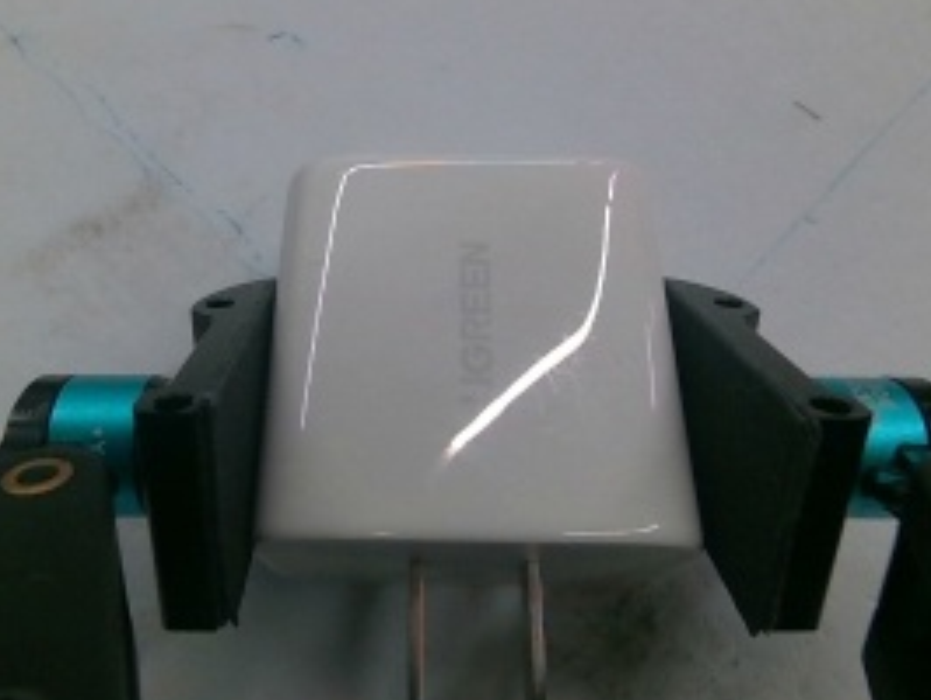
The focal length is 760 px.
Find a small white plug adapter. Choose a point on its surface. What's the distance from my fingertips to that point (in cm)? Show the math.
Where the fingertips would meet: at (468, 375), depth ≈ 11.2 cm
Small white plug adapter: at (477, 439), depth ≈ 7.9 cm
Forward = object depth − fingertip depth = 7.9 − 11.2 = -3.3 cm
Right of the fingertips ≈ -0.2 cm
Down from the fingertips ≈ 0.5 cm
Total distance = √(forward² + right² + down²) = √((-3.3)² + (-0.2)² + 0.5²) = 3.3 cm
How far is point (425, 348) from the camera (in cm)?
8.4
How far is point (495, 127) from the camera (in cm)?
13.2
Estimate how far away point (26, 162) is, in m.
0.131
